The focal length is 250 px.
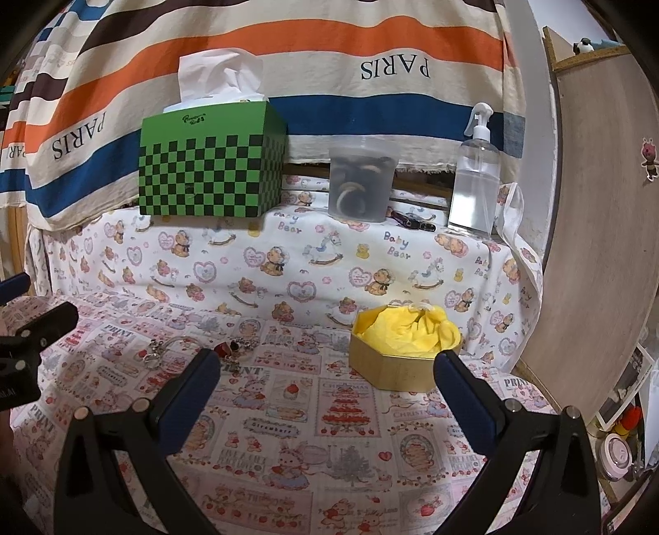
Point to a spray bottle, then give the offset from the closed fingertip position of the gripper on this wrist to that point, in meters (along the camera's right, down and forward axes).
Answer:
[473,181], offset (0.208, -0.175, 0.171)

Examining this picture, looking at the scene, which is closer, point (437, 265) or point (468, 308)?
point (437, 265)

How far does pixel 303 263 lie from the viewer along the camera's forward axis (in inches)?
11.92

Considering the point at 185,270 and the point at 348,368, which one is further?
the point at 185,270

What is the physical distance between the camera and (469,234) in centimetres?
31.6

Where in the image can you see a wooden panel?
(597, 230)

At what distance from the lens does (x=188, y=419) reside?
0.068 metres

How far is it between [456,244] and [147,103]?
0.478 m

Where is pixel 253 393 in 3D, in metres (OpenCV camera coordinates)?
(-0.067, 0.105, 0.206)

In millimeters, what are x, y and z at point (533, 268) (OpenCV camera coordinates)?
(288, -13, 267)

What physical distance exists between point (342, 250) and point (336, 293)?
55 millimetres

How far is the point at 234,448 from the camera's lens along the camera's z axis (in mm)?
146

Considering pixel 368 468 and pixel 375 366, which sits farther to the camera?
pixel 375 366

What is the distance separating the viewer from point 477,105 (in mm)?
257

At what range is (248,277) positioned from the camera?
0.308 meters

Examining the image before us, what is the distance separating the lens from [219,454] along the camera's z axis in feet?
0.454

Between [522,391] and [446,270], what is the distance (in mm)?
200

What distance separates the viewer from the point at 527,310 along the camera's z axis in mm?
305

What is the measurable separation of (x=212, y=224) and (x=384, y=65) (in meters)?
0.333
